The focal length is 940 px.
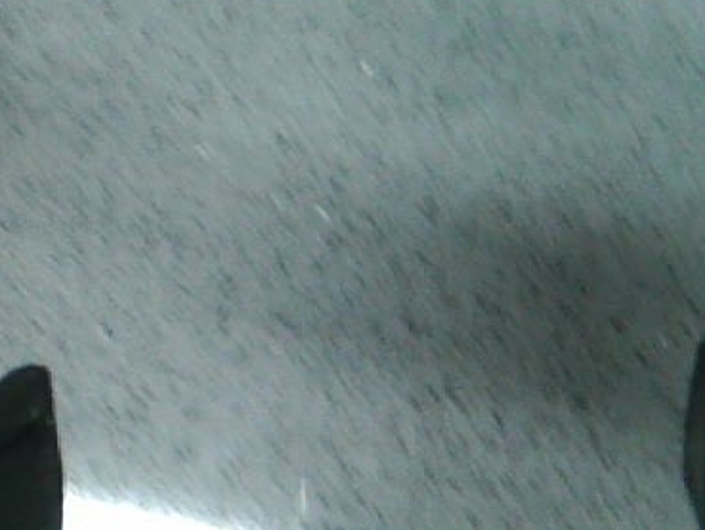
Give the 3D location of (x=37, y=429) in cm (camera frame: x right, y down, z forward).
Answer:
(-3.5, 1.8, 10.7)

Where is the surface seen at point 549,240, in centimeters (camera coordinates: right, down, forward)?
(6.5, -0.8, 31.0)

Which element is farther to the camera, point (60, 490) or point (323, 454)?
point (323, 454)

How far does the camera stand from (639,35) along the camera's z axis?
31.7 cm

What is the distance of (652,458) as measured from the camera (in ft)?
1.00

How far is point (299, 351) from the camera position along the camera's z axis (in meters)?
0.31

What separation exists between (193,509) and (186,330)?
5.4 cm

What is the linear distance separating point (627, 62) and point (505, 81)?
0.04m

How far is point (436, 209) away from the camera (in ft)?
1.02

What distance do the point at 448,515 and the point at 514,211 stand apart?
0.321ft

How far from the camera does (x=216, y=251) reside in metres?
0.31

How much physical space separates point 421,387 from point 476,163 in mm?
75

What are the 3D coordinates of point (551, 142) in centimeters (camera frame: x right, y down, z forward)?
(6.7, -4.1, 31.3)

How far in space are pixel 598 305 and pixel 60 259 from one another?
0.575 feet

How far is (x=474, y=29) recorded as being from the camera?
31.6 centimetres

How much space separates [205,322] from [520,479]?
0.11m

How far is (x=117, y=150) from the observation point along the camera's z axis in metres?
0.31

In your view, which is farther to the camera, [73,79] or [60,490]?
[73,79]

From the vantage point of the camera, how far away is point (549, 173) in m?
0.31

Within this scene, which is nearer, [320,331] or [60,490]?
[60,490]

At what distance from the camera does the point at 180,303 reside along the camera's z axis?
30.6 cm
